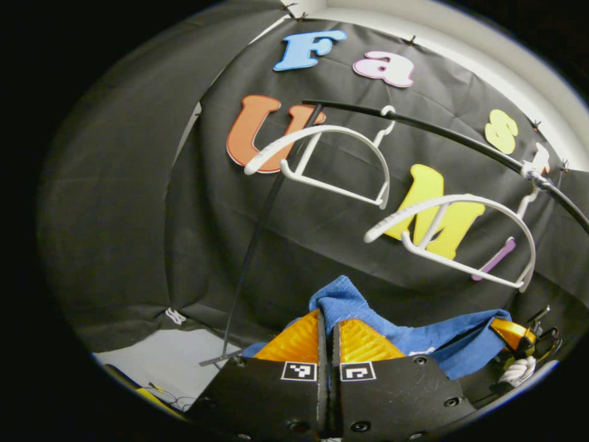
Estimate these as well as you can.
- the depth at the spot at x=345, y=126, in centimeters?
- Looks like 52.3 centimeters.
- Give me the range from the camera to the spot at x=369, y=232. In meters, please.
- Looks like 0.150 meters.
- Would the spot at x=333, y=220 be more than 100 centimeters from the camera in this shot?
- no
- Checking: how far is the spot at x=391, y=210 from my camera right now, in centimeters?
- It's about 55.8 centimeters away.
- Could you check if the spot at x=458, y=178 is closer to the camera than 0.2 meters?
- no
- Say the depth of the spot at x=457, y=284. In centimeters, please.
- About 52.8 centimeters from the camera.
